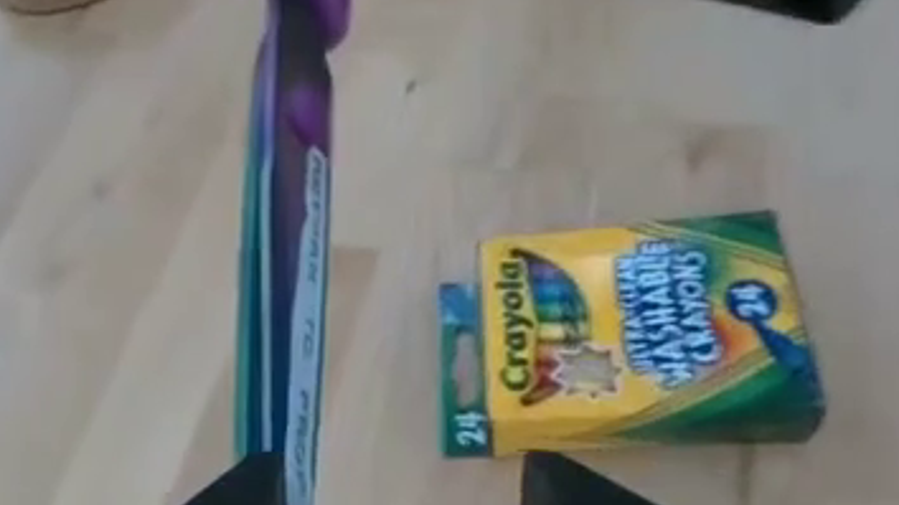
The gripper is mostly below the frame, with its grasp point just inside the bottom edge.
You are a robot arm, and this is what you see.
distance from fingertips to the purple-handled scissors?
5.1 cm
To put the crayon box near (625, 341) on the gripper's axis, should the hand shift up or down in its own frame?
down
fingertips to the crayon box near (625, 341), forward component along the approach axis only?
14.9 cm
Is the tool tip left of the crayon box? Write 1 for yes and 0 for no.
1
